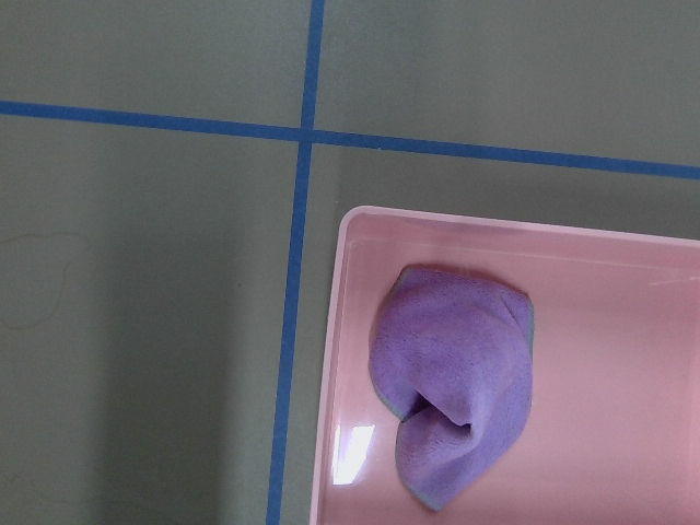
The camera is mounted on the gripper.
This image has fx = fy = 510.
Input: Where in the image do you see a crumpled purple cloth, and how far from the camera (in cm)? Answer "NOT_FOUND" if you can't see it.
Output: <454, 373>, 30 centimeters
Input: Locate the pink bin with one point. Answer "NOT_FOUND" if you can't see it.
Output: <350, 329>
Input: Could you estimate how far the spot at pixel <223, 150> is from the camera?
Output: 38 centimeters
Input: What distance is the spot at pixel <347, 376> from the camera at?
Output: 38 centimeters
